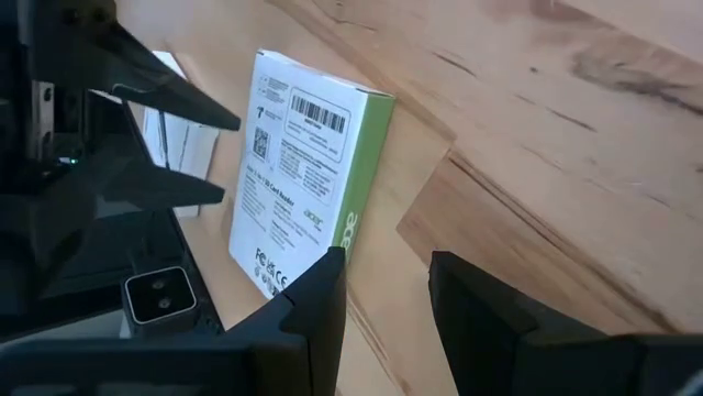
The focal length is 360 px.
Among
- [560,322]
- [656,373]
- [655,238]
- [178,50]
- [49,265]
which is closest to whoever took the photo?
[656,373]

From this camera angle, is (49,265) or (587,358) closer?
(587,358)

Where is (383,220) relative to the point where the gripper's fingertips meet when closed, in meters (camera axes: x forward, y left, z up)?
(0.035, 0.001, 0.010)

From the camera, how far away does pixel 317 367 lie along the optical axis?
2.57 inches

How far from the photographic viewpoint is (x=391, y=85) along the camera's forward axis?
13.5 cm

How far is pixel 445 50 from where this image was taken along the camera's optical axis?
0.385 ft

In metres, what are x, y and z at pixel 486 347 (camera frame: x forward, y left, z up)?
(0.069, -0.025, -0.028)

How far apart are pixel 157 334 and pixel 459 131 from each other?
0.26 meters

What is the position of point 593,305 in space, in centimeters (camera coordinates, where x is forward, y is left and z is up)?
(9.2, -6.1, -2.8)

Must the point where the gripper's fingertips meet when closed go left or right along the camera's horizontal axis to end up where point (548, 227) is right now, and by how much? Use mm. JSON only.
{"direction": "right", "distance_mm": 42}

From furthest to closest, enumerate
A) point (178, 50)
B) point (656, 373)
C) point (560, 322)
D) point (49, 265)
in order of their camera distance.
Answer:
1. point (178, 50)
2. point (49, 265)
3. point (560, 322)
4. point (656, 373)

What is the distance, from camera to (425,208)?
0.422 feet

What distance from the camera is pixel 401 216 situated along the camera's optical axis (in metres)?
0.14

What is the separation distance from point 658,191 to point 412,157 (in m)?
0.07

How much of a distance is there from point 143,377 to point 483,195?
0.10 m

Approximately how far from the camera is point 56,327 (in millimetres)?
1899

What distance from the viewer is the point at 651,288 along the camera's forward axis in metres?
0.08

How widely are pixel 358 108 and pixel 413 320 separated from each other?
0.08 meters

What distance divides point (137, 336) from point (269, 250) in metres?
0.15

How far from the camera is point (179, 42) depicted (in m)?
0.29

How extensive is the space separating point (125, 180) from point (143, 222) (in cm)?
20.4

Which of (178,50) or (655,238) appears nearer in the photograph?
(655,238)

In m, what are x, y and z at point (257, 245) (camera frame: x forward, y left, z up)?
(0.190, 0.054, -0.025)

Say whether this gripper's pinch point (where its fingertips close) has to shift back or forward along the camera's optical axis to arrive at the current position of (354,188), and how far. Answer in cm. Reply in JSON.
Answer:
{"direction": "forward", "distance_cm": 3.4}

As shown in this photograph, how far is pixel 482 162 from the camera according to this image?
0.366 feet

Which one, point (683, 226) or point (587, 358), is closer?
point (587, 358)

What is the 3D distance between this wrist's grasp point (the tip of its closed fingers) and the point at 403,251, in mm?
29
